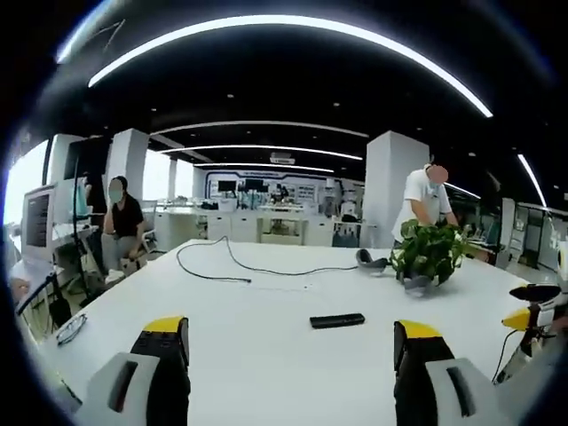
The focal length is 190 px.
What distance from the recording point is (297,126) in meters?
3.290

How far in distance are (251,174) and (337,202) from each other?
241.4 centimetres

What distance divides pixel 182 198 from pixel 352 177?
4.439m

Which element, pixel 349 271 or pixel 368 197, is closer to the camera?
pixel 349 271

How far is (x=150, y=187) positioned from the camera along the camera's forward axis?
3303 millimetres

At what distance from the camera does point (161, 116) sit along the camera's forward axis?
7.628 ft

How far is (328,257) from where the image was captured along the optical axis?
1.001 meters

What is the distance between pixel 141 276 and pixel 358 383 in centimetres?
75.9

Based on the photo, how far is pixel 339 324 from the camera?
427 millimetres

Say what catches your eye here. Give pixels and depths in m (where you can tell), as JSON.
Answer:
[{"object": "slim black remote control", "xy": [337, 320], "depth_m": 0.434}, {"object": "black cable", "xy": [232, 280]}, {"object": "white table", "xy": [266, 355], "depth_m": 0.314}]

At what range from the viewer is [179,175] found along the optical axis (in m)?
4.116

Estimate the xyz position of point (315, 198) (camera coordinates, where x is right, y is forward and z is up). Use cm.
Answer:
(55.3, 468.4, 76.3)

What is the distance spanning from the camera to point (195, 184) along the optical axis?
445.7 cm

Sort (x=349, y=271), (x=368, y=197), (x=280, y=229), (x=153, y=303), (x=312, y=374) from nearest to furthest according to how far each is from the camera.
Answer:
(x=312, y=374)
(x=153, y=303)
(x=349, y=271)
(x=368, y=197)
(x=280, y=229)

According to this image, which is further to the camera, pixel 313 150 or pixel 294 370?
pixel 313 150

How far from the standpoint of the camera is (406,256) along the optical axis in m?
0.673

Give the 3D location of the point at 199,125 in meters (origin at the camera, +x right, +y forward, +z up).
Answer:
(-1.849, 2.924, 2.016)
